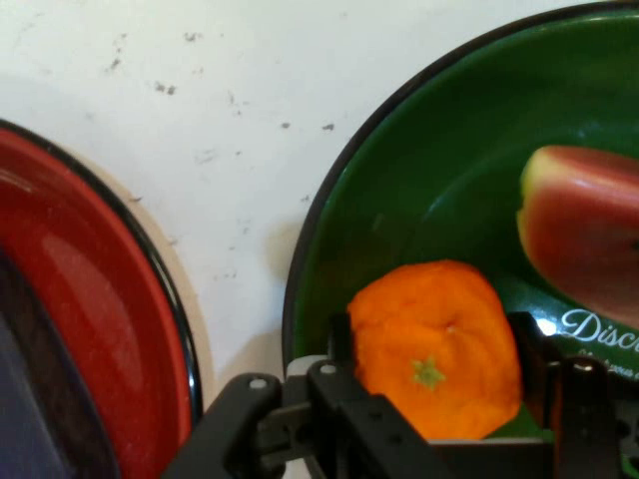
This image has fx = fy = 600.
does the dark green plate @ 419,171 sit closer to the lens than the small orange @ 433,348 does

No.

